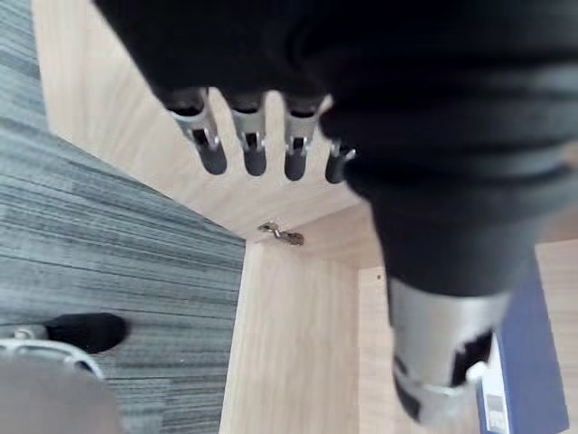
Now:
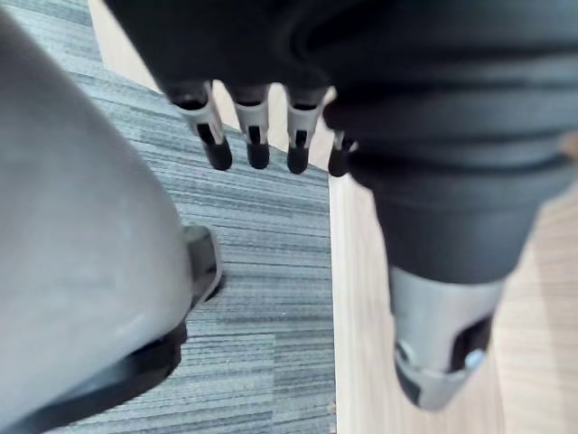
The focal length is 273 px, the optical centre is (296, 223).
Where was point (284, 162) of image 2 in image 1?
[208, 222]
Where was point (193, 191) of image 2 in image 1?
[115, 243]
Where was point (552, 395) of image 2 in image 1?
out of view
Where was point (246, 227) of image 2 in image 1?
[160, 279]
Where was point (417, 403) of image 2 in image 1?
on the gripper
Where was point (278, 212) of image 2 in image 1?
[194, 266]
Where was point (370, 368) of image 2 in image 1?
[249, 412]
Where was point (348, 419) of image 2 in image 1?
out of view
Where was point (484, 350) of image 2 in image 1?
on the gripper
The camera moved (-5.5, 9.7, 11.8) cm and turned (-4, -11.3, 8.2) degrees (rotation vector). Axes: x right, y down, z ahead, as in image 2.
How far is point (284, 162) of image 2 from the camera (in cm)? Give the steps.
In image 1: (208, 222)
Lens distortion: small
Without the rotation = (208, 222) rotated by (4, 11.3, -8.2) degrees = (264, 212)
Shift in y = 212 - 162 = 50 px
Pixels from centre = 212 - 223 = -11 px
Depth = (focal length * move down - pixels from centre * move ahead) / shift = (273 * 9.7 - (-11) * 11.8) / 50 = (2648.1 - (-129.8)) / 50 = 2777.9 / 50 = 55.6 cm
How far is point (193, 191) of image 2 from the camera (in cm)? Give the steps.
In image 1: (115, 243)
Lens distortion: small
Without the rotation = (115, 243) rotated by (4, 11.3, -8.2) degrees = (188, 242)
Shift in y = 242 - 191 = 51 px
Pixels from centre = 242 - 223 = 19 px
Depth = (focal length * move down - pixels from centre * move ahead) / shift = (273 * 9.7 - 19 * 11.8) / 51 = (2648.1 - 224.2) / 51 = 2423.9 / 51 = 47.5 cm
